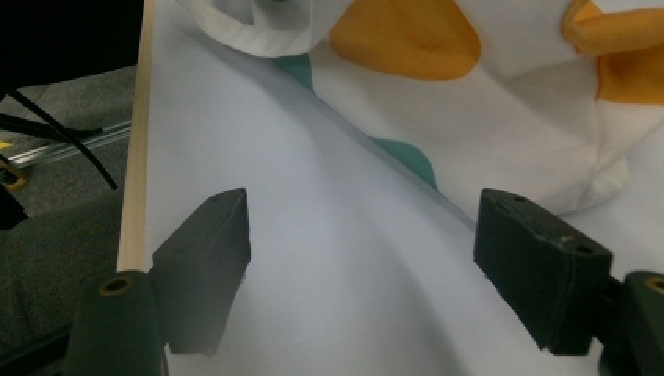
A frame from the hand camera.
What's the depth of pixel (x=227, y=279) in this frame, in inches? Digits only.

3.1

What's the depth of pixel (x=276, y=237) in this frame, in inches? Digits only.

6.6

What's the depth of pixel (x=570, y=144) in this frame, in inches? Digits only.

5.8

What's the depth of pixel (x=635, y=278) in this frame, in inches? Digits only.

2.5

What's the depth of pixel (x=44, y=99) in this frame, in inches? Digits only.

55.3

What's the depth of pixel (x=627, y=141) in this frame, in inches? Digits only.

5.6

